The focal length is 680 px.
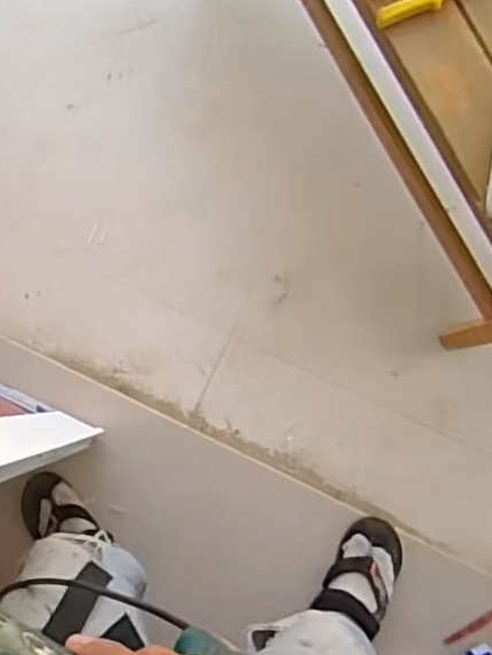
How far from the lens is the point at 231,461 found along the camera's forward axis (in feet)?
4.24

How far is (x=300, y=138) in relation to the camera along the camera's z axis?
4.559 ft

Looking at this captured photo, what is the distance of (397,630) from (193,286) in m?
0.72

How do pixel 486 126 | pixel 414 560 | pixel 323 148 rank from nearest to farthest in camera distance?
pixel 486 126
pixel 414 560
pixel 323 148

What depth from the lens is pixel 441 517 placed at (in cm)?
133.3

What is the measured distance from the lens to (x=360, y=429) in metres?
1.31

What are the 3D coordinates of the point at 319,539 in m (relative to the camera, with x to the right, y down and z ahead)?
(0.128, 0.385, 1.251)

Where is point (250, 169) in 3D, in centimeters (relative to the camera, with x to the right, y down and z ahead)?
(0.4, -31.4, 137.4)

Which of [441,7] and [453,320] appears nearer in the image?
[441,7]

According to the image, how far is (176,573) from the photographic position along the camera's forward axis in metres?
1.27

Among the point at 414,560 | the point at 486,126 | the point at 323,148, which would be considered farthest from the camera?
the point at 323,148

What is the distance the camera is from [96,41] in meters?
1.39

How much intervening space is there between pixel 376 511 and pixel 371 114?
0.69 meters

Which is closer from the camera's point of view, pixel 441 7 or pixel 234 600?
pixel 441 7

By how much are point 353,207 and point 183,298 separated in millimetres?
371

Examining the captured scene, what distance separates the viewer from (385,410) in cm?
133.7

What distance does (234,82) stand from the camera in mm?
1422

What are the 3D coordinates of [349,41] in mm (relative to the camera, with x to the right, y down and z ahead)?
(162, -461, 1145)

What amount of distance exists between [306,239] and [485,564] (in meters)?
0.69

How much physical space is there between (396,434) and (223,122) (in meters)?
0.70

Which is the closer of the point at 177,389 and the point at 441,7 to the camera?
the point at 441,7

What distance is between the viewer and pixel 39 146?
1.38 metres

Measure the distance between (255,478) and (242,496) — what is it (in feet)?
0.14
